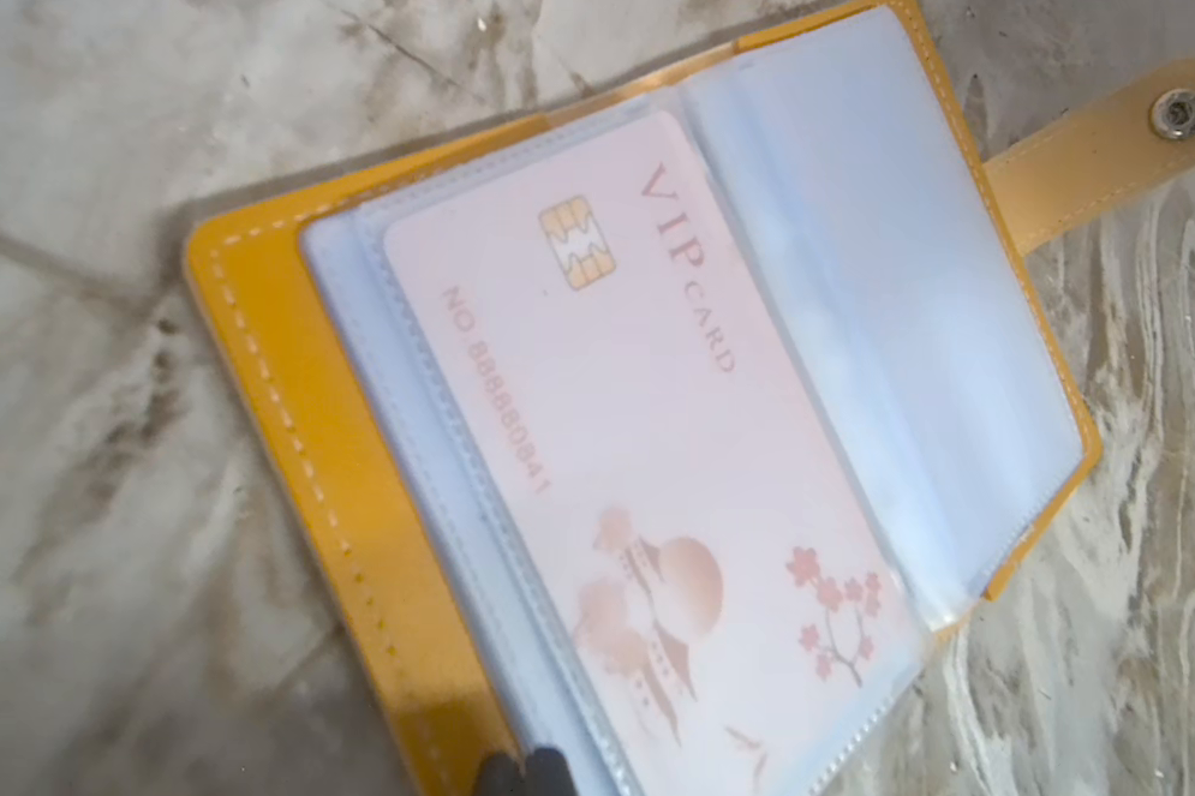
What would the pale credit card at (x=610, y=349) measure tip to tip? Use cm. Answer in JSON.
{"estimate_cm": 8.7}
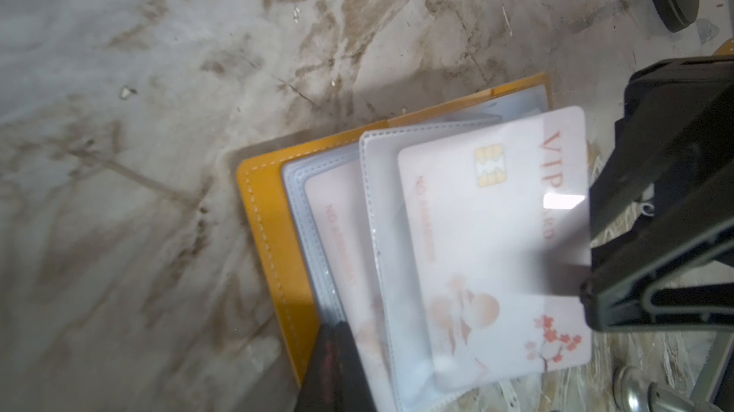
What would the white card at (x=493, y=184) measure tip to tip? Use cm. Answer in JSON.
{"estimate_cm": 7.8}
